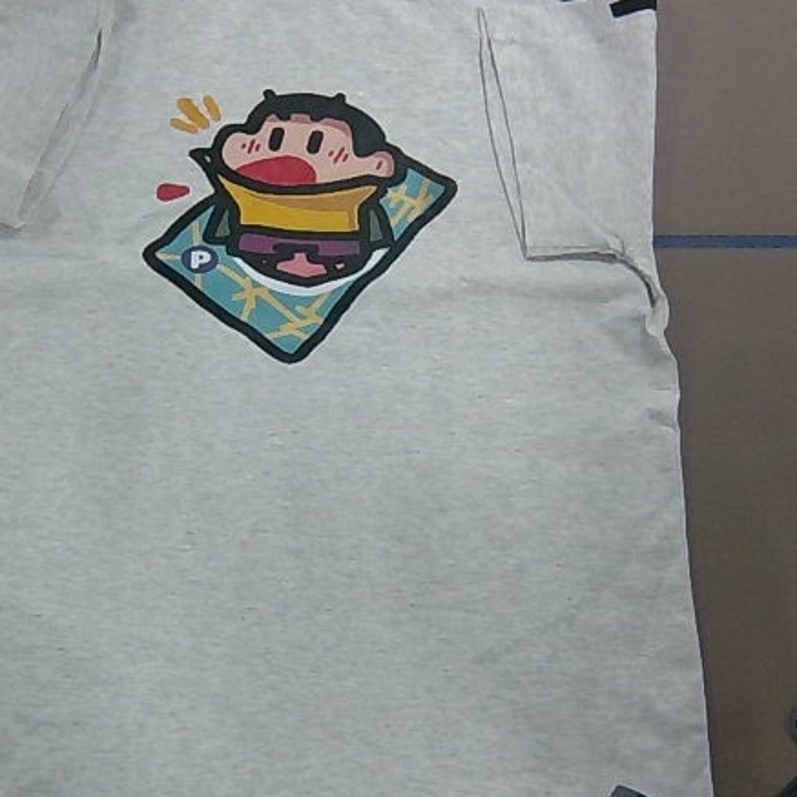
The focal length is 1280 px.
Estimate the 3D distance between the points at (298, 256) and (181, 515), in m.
0.20
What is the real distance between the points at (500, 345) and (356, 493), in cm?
14.4
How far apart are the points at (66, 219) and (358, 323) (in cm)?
22.0
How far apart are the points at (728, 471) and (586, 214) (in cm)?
20.3
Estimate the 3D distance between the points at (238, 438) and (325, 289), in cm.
12.3
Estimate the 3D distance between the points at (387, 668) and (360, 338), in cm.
22.2
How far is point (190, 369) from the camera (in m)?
0.86
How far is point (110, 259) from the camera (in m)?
0.89
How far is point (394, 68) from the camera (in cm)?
94.9
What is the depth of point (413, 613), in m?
0.80
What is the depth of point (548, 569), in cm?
81.9
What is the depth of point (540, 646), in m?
0.80
